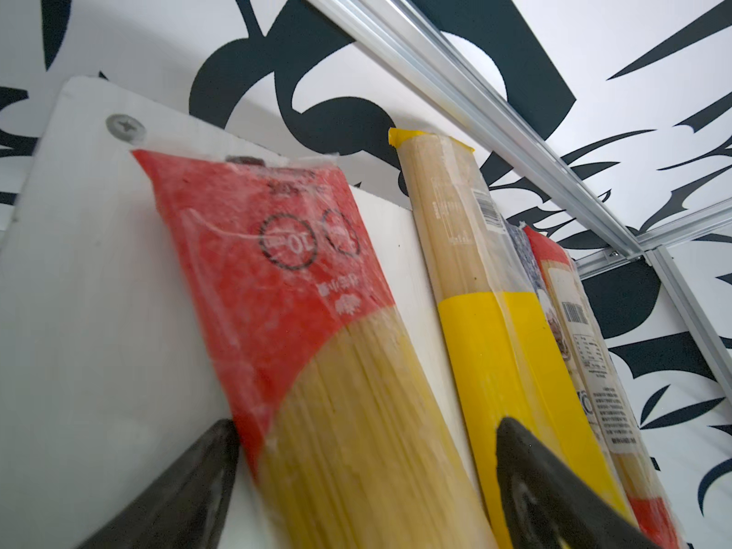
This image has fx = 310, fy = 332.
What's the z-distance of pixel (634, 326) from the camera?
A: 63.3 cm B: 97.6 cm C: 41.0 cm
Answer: A
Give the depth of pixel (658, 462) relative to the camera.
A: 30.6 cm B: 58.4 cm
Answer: B
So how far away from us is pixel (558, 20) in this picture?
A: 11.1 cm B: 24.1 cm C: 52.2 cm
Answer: B
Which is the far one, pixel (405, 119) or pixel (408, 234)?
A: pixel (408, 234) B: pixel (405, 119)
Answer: B
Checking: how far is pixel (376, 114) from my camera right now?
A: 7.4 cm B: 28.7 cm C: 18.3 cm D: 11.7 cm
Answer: B
